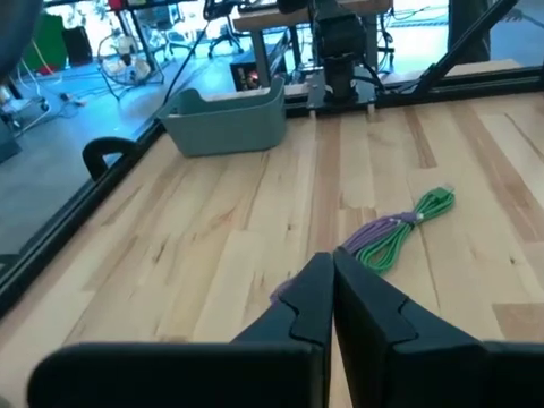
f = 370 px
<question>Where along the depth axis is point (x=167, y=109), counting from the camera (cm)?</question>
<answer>roughly 67.9 centimetres</answer>
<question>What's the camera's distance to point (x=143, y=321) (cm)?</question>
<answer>roughly 37.6 centimetres</answer>
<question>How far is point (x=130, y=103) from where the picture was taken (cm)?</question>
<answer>roughly 421.2 centimetres</answer>
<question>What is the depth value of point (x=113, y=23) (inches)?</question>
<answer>roughly 178.5 inches</answer>
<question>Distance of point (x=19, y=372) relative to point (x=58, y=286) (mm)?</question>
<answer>roughly 110 millimetres</answer>
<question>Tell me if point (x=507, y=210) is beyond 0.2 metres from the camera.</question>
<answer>yep</answer>
